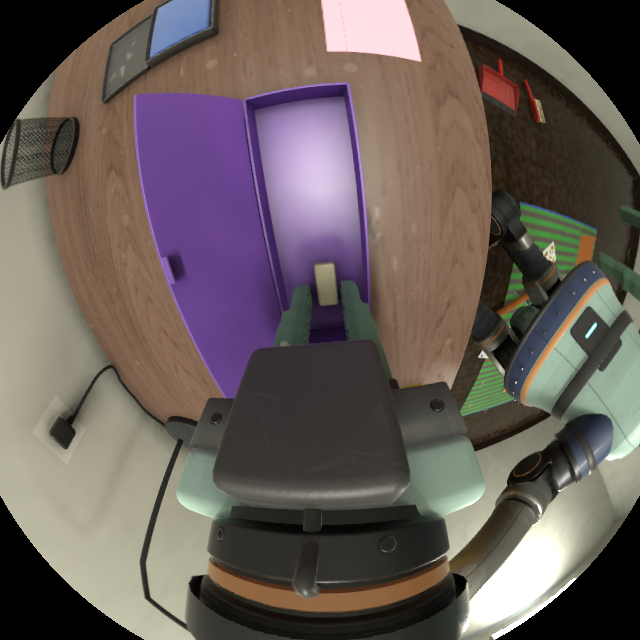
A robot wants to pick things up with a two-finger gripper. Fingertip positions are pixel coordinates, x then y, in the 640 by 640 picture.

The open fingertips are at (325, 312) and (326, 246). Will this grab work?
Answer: Yes

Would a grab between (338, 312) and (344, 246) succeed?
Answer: No

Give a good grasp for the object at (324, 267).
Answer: [[303, 283], [349, 279]]

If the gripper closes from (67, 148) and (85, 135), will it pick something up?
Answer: Yes

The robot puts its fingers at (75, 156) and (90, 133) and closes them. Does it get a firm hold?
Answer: No

